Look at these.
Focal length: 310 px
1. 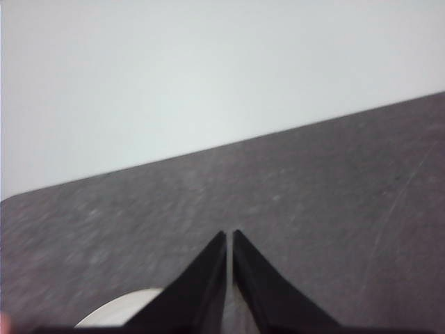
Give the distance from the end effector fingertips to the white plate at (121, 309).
34.3 centimeters
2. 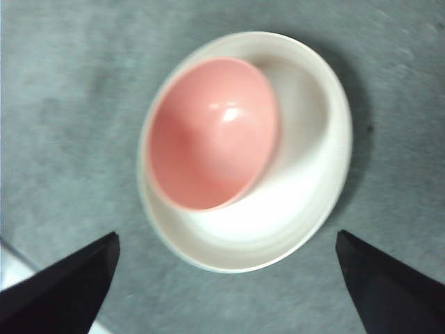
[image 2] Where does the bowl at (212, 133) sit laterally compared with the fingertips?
left 1.5 centimeters
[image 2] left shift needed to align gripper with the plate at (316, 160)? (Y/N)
N
